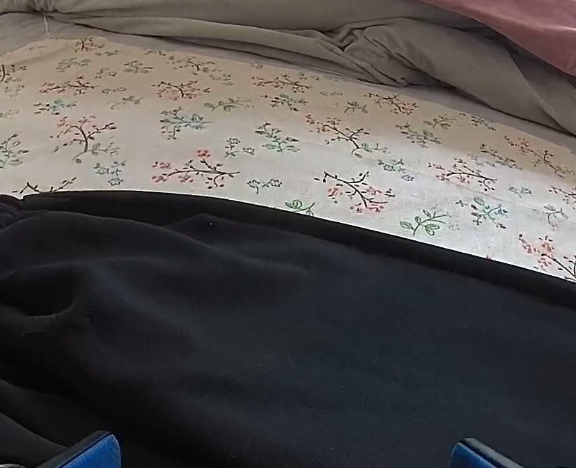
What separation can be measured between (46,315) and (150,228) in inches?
3.06

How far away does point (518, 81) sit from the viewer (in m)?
0.554

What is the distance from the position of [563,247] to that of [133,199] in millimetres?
305

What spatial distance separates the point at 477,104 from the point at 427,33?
0.103 metres

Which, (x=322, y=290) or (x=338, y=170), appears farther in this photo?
(x=338, y=170)

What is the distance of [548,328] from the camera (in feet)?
0.869

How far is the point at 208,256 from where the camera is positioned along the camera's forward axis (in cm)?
25.6

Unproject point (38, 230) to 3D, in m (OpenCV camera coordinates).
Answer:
(-0.125, -0.005, 0.242)

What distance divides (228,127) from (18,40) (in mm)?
425

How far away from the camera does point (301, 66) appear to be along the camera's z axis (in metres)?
0.586

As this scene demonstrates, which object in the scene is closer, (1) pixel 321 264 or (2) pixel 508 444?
(2) pixel 508 444

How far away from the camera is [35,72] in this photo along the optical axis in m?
0.514

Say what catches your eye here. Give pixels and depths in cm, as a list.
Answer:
- flowered sheet (232,136): 41.8 cm

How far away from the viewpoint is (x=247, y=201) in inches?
13.83

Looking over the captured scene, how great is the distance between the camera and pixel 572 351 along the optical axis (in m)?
0.252

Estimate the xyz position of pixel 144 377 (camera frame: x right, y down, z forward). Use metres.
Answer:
(-0.052, 0.051, 0.178)

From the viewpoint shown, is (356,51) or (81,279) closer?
(81,279)

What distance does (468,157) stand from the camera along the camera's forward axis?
448 millimetres
